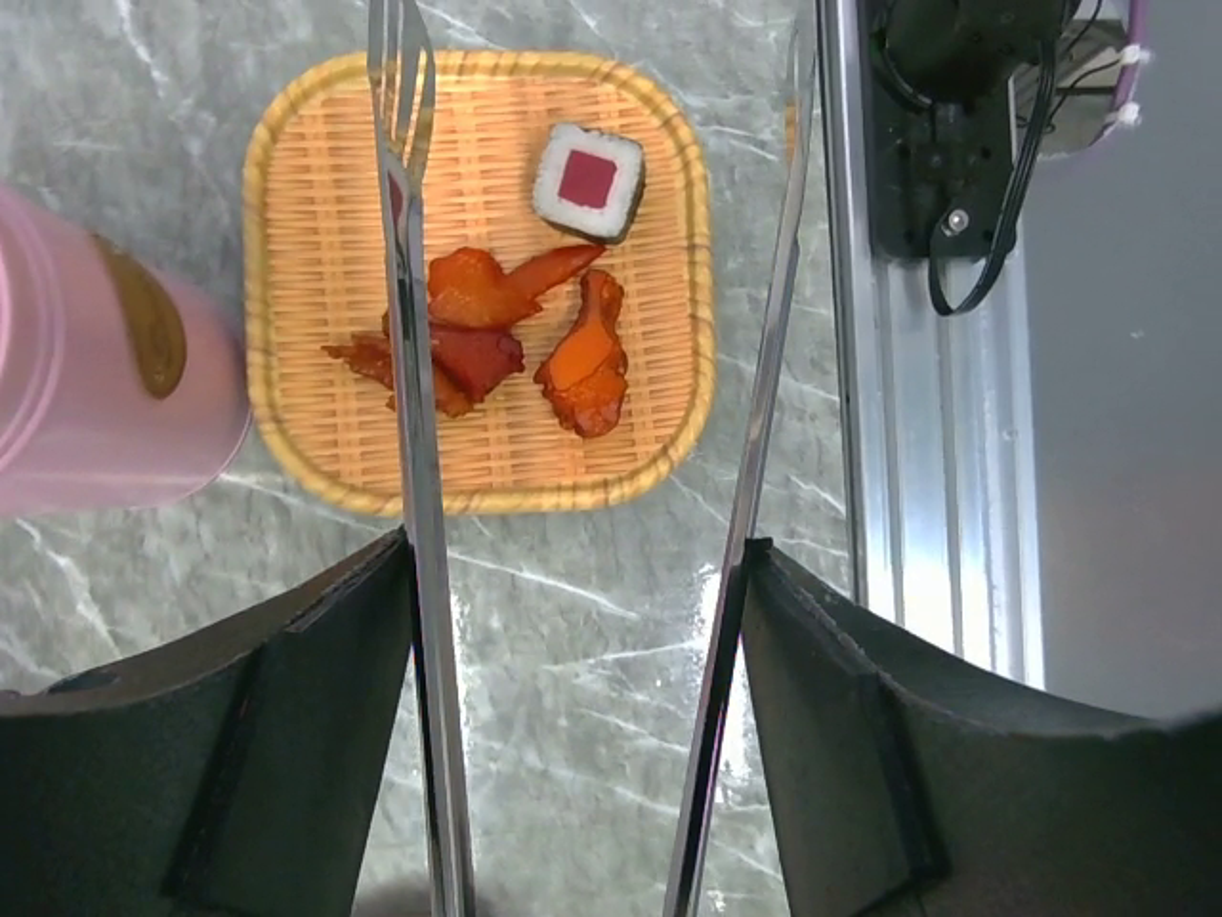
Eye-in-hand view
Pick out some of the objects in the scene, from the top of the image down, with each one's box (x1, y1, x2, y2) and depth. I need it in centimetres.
- woven bamboo tray: [244, 52, 716, 516], 32.3 cm
- sushi roll: [533, 122, 645, 245], 31.3 cm
- pink container: [0, 185, 250, 516], 23.4 cm
- fried chicken piece: [508, 245, 605, 300], 33.1 cm
- fried chicken piece: [428, 248, 540, 329], 32.1 cm
- fried chicken piece: [535, 269, 628, 439], 31.0 cm
- fried chicken piece: [430, 323, 525, 403], 31.7 cm
- fried chicken piece: [323, 332, 474, 418], 31.9 cm

